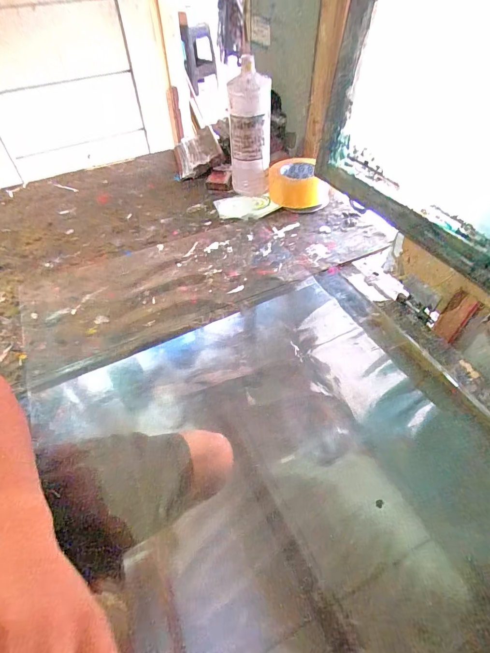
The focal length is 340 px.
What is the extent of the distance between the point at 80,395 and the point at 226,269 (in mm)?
668

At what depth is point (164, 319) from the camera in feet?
1.68

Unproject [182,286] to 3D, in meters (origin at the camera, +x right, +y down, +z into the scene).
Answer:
(-0.103, -0.067, 0.564)

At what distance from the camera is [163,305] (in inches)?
21.19

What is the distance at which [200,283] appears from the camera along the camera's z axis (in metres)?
0.57

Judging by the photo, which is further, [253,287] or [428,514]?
[428,514]

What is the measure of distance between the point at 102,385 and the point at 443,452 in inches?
37.21

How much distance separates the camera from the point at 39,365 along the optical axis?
469 millimetres

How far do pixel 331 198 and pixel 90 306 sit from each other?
51.1cm

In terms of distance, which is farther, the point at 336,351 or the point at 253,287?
the point at 253,287

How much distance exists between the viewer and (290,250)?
2.043ft

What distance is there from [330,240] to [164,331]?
350 millimetres

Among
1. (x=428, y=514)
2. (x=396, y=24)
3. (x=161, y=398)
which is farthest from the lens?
(x=161, y=398)

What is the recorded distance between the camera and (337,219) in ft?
2.20

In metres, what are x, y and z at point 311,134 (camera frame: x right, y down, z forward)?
(0.142, -0.409, 0.726)

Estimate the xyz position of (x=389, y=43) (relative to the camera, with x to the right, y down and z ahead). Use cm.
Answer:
(20.1, -39.3, 47.1)

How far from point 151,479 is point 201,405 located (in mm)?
570

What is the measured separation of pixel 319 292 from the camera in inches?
21.35

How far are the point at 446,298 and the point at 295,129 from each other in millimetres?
558

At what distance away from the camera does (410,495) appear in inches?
34.86

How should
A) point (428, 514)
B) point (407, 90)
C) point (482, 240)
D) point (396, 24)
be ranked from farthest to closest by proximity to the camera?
point (428, 514), point (407, 90), point (396, 24), point (482, 240)

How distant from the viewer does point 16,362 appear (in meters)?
0.47

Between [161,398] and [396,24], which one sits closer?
[396,24]
